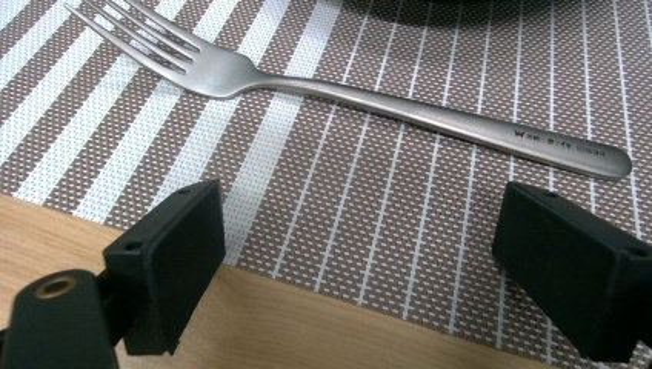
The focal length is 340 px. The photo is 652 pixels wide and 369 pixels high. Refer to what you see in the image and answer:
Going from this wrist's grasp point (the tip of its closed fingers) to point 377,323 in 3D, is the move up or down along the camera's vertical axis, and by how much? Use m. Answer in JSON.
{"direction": "down", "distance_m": 0.031}

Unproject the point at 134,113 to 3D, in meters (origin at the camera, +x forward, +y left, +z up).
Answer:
(0.123, 0.070, 0.026)

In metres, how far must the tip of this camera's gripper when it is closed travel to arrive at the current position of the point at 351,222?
0.01

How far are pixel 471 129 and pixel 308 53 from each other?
0.227 feet

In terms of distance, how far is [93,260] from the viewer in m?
0.10

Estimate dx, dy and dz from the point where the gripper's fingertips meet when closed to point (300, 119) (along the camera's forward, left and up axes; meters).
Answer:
(0.008, 0.018, 0.030)

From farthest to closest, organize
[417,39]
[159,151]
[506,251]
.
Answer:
1. [417,39]
2. [159,151]
3. [506,251]

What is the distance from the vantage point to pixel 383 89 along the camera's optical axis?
0.411 feet

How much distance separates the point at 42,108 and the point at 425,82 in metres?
0.14

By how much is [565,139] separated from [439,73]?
0.05 metres

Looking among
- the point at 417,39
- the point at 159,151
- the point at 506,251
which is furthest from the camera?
the point at 417,39

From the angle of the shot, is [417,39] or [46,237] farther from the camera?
[417,39]

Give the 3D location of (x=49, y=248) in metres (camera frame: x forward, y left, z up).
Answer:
(0.102, 0.084, -0.020)

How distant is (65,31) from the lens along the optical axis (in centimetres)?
14.2

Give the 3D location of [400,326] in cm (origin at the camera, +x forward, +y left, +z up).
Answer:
(9.0, -2.0, -3.9)

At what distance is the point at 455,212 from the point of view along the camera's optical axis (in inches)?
4.10

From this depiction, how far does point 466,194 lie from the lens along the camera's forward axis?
0.350 feet

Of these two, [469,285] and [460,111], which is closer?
[469,285]

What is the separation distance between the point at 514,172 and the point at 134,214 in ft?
0.41

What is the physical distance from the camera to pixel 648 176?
10.8 cm

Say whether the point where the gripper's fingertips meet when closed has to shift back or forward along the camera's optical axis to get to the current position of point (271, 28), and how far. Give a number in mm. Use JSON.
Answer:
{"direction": "forward", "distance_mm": 28}

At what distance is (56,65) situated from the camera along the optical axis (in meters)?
0.13

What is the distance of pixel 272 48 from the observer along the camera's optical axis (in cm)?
13.6

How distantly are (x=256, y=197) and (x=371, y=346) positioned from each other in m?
0.06

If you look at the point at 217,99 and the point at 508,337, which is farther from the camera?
the point at 217,99

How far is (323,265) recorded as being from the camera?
0.321 feet

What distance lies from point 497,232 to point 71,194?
5.26 inches
